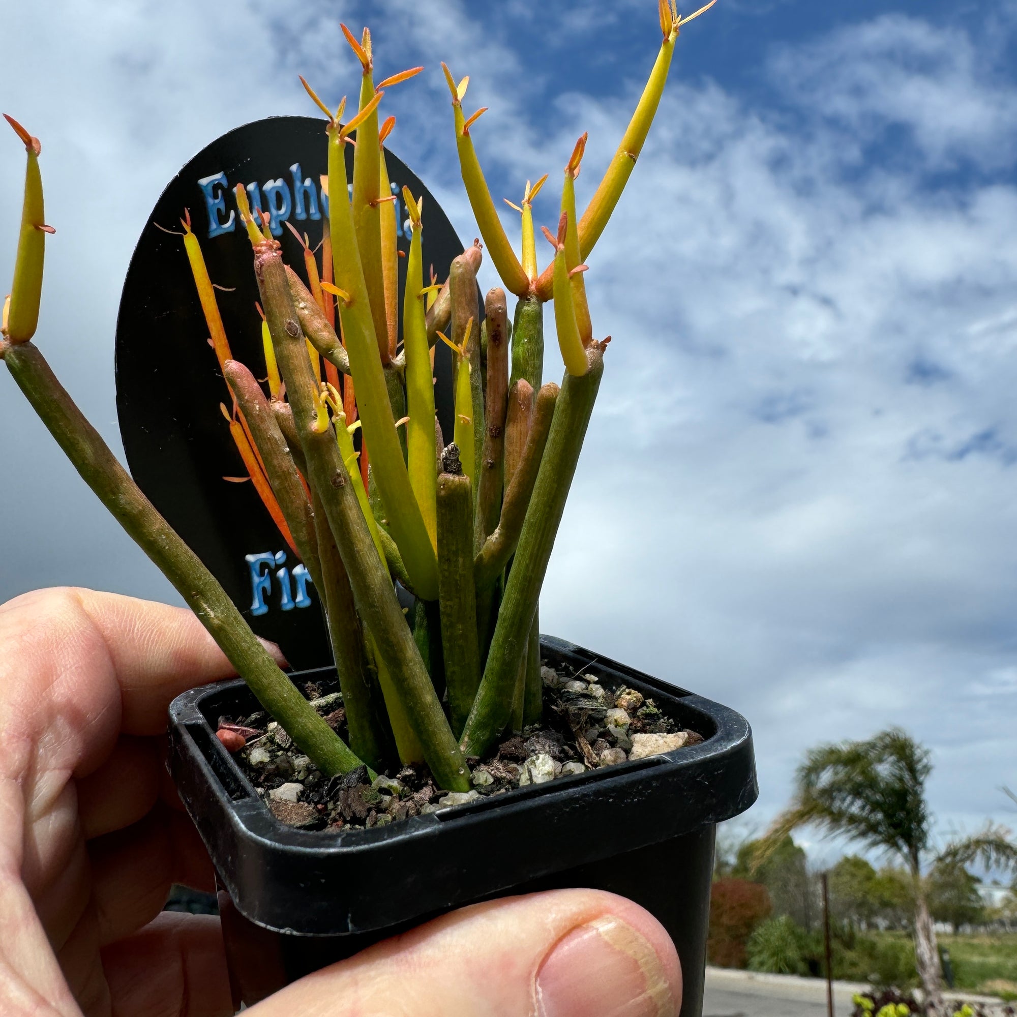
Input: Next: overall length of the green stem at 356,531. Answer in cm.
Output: 6.7cm
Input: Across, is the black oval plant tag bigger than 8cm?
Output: No
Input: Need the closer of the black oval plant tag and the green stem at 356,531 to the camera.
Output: The green stem
